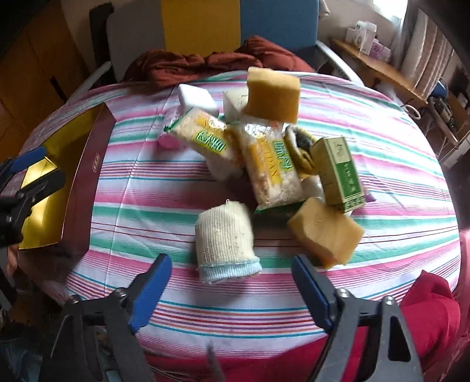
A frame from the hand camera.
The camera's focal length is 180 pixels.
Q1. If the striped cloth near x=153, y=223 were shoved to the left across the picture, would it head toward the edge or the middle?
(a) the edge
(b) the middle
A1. a

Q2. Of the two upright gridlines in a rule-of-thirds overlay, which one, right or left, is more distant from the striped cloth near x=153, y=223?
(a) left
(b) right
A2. b

